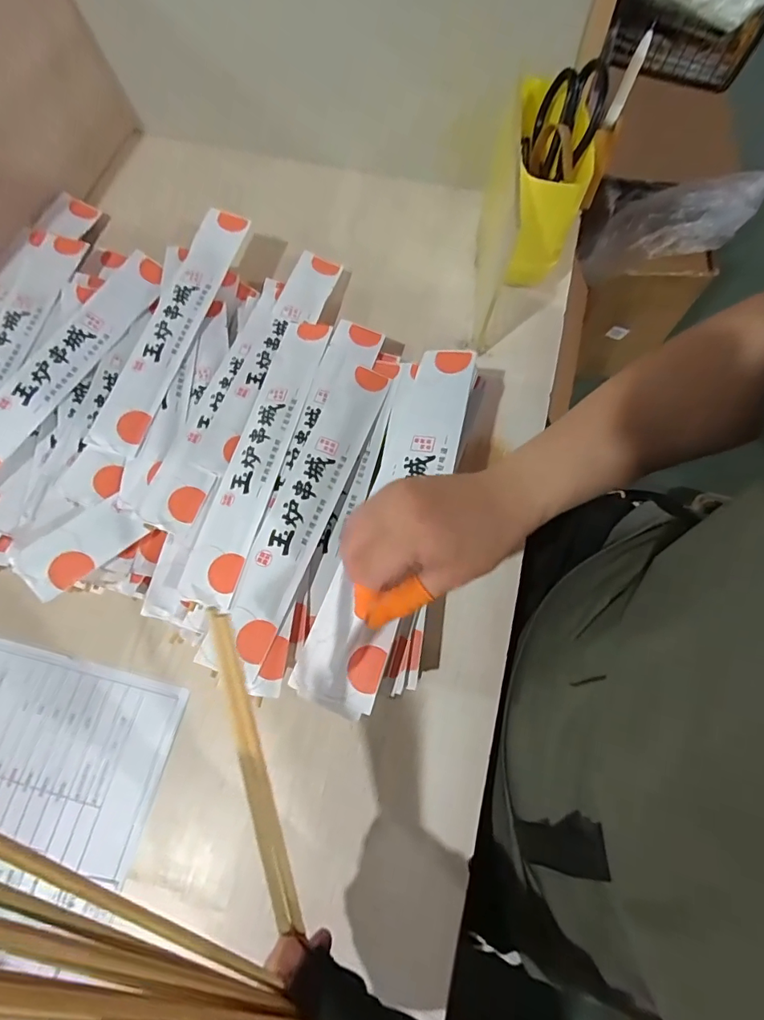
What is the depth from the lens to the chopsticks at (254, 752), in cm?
23.9
